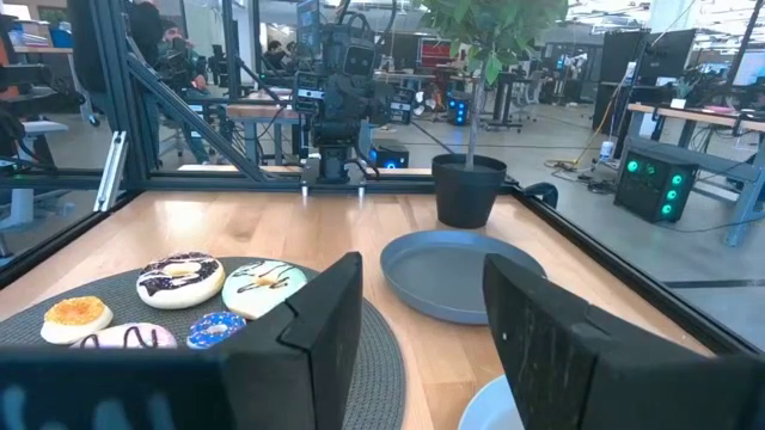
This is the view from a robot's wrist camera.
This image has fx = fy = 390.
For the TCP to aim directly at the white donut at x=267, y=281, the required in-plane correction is 13cm to the left and 14cm down.
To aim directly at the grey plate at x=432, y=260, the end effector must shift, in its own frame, down.
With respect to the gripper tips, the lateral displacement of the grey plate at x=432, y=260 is 5cm to the right.
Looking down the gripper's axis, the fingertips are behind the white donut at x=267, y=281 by 24cm.
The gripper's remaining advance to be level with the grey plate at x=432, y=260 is 35cm.
